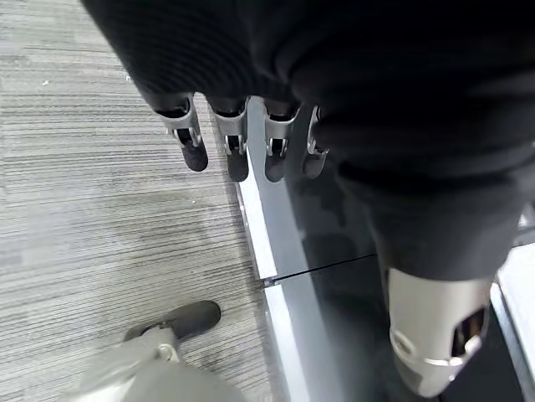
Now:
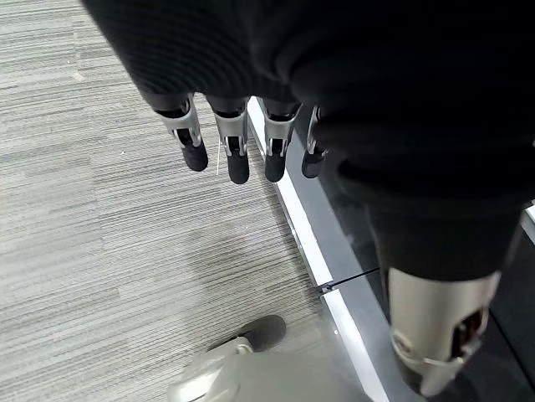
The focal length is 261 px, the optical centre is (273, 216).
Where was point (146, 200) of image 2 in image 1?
[70, 148]
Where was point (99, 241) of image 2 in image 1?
[1, 190]
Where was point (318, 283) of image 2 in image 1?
[261, 276]
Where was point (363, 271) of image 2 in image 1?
[308, 269]
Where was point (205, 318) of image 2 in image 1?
[128, 297]
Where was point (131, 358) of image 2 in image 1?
[30, 334]
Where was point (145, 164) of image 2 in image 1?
[75, 103]
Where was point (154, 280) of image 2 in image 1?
[69, 248]
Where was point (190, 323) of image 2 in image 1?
[109, 302]
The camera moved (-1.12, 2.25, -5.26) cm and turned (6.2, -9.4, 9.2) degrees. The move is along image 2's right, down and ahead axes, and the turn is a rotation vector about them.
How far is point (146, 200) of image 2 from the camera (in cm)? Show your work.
Match in image 1: (70, 148)
Lens distortion: small
Without the rotation = (70, 148) rotated by (-6.2, 9.4, -9.2) degrees = (129, 209)
Disparity in x = 129 - 146 = -17 px
Pixels from centre = 129 - 273 = -144 px
Depth = (focal length × move right - pixels from centre × move ahead) / disparity = (261 × (-1.12) - (-144) × (-5.26)) / (-17) = (-292.32 - 757.44) / (-17) = -1049.76 / (-17) = 61.8 cm
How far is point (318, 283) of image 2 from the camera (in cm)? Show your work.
Match in image 1: (261, 276)
Lens distortion: small
Without the rotation = (261, 276) rotated by (-6.2, 9.4, -9.2) degrees = (317, 305)
Disparity in y = 305 - 283 = 22 px
Pixels from centre = 305 - 216 = 89 px
Depth = (focal length × move down - pixels from centre × move ahead) / disparity = (261 × 2.25 - 89 × (-5.26)) / 22 = (587.25 - (-468.14)) / 22 = 1055.39 / 22 = 48.0 cm
